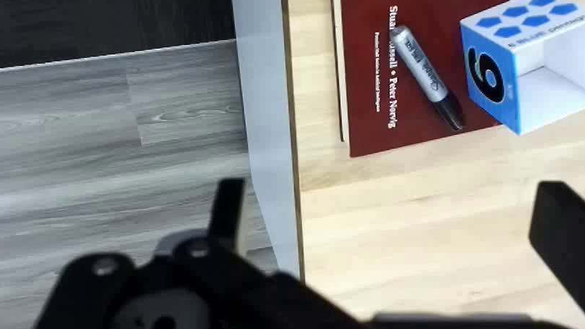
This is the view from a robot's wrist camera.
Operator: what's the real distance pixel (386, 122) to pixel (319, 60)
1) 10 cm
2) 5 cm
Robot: 1
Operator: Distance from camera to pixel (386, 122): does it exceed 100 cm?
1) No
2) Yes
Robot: 1
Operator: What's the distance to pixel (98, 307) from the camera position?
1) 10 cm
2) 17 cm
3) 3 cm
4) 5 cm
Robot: 1
